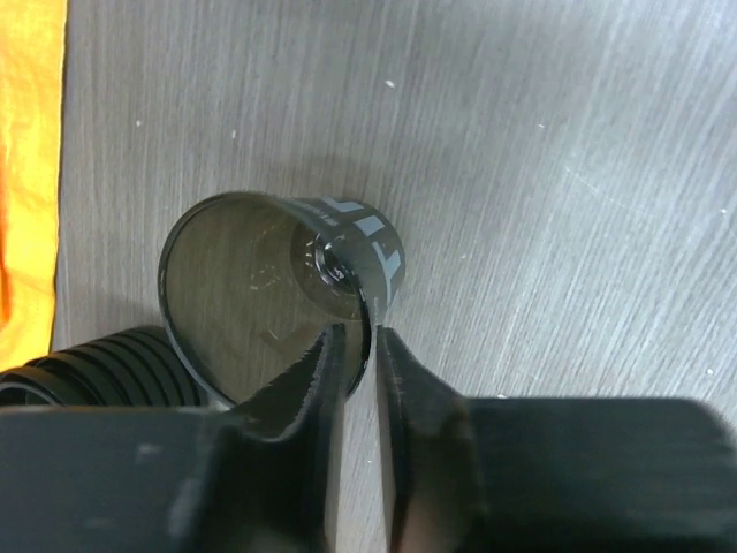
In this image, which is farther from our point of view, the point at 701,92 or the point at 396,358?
the point at 701,92

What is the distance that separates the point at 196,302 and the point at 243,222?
3.8 cm

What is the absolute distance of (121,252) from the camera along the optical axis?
0.295 meters

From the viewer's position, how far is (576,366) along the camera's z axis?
0.229 meters

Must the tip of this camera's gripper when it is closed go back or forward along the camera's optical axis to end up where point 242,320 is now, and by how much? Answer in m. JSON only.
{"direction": "forward", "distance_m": 0.052}

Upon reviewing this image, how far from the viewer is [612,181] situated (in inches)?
7.89

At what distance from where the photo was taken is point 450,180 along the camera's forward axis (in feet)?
0.725

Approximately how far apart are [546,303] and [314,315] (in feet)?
0.385

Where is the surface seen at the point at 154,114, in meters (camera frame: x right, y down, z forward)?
(-0.124, -0.094, 0.258)

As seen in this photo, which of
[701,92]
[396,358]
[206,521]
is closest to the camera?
[206,521]

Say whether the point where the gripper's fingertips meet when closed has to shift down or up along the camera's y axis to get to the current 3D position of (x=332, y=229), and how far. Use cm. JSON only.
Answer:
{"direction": "up", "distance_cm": 3.7}

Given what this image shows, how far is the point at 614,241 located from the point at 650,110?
0.188ft

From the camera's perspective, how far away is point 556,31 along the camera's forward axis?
0.190 meters

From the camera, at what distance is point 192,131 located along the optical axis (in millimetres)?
254

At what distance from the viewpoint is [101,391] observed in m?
0.231

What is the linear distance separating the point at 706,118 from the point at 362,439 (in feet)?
0.787

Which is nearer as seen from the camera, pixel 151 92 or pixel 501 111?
pixel 501 111

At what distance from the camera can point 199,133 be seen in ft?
0.831

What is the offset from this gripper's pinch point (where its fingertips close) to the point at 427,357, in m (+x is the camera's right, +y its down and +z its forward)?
(0.036, 0.026, 0.102)

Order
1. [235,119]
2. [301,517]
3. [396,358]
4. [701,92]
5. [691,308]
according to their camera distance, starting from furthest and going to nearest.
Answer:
[235,119], [691,308], [701,92], [396,358], [301,517]

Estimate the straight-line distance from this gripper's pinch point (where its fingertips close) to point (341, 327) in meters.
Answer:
0.010

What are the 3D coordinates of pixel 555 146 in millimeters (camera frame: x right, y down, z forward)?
(84, -60, 203)

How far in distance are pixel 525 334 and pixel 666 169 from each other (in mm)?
97

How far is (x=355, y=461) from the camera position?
0.287 meters

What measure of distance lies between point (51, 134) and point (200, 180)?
0.109 m

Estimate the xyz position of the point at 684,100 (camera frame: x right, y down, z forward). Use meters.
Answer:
(0.130, -0.073, 0.184)

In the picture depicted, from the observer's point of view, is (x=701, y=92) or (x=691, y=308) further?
(x=691, y=308)
